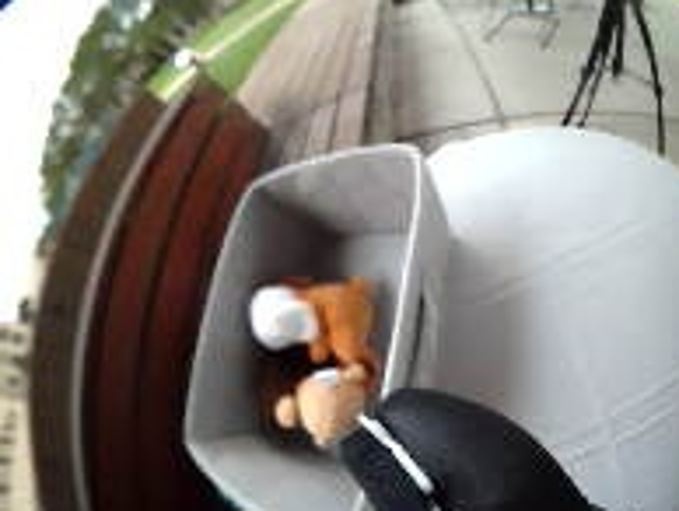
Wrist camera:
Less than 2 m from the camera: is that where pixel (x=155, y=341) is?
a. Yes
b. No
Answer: a
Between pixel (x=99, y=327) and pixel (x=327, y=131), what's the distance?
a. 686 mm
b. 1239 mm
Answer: b
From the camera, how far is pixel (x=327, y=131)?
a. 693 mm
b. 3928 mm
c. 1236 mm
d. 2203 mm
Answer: c
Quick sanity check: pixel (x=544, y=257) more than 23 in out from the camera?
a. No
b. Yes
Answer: a
